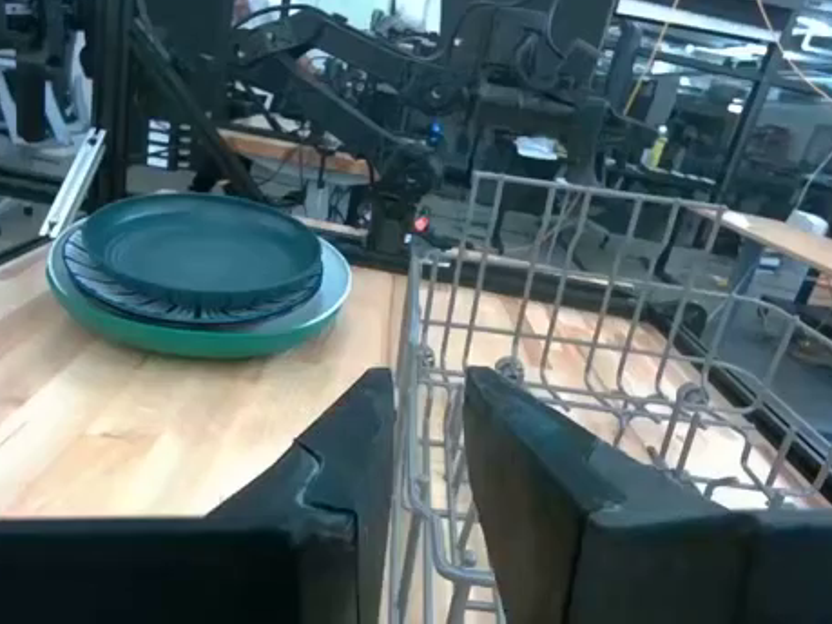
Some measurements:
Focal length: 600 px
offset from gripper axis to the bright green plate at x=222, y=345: Left: 13.6 centimeters, down: 13.5 centimeters.
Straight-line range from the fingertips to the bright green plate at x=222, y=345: 35.9 centimeters.
